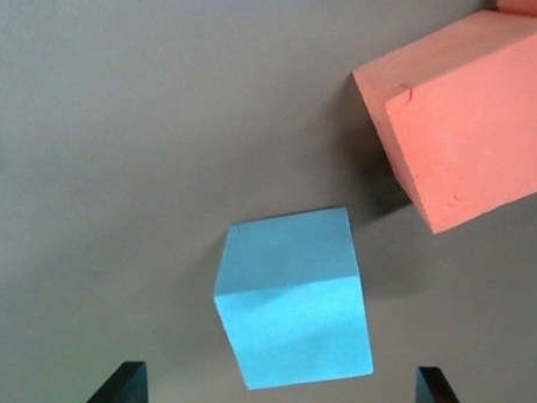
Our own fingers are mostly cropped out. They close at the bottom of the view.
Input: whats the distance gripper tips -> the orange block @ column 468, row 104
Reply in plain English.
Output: The gap from the gripper tips to the orange block @ column 468, row 104 is around 4.7 inches.
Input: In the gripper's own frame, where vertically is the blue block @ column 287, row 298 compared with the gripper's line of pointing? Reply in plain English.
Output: In the gripper's own frame, the blue block @ column 287, row 298's up/down displacement from the approach line is 1.0 inches up.
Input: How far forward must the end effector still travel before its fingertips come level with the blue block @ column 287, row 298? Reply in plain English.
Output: Along the tool axis, the blue block @ column 287, row 298 sits beyond the tool tip by 1.0 inches.
